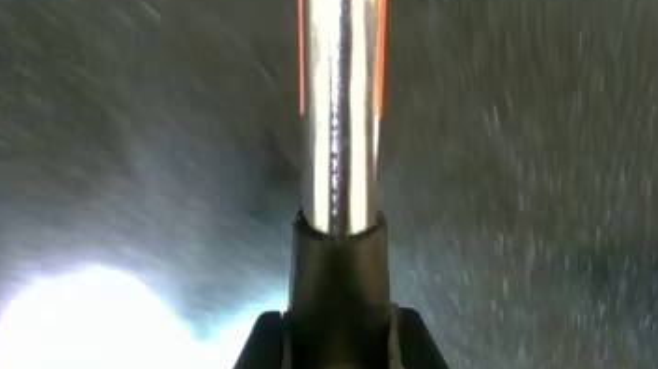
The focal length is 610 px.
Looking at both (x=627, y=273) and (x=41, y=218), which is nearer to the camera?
(x=41, y=218)

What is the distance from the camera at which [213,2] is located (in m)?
0.230

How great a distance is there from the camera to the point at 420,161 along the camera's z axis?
24.2 cm

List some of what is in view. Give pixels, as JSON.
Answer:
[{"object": "screwdriver", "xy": [343, 15]}]

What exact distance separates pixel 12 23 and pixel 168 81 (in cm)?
6.2

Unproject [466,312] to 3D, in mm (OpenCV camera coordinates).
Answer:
(55, 51, 248)

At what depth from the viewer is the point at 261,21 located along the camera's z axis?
0.762 ft

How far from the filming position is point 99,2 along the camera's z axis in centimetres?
22.7

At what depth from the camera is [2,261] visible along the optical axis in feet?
0.763

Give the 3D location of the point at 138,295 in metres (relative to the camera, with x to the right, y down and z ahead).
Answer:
(-0.072, 0.042, 0.238)

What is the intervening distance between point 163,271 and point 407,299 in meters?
0.095

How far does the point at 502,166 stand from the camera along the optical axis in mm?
245

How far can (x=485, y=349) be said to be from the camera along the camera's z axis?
0.250m

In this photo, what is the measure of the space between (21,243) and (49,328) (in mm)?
34

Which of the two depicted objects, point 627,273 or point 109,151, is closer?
point 109,151

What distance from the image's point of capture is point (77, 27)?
8.95 inches
